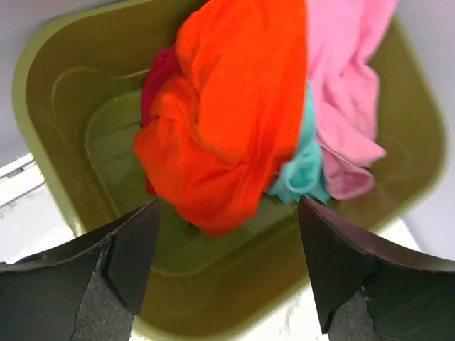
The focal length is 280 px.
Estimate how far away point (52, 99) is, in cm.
22.5
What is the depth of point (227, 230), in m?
0.314
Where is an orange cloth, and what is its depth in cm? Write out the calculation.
Position in the image: (215, 143)
Edge pixels: (167, 81), (298, 135)
Size in pixels = sqrt((298 - 167)^2 + (135 - 81)^2) = 142 px
Real size: about 14.9 cm
Depth = focal length * real size / size in pixels = 280 * 14.9 / 142 = 29.4 cm
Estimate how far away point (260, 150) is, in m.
0.284
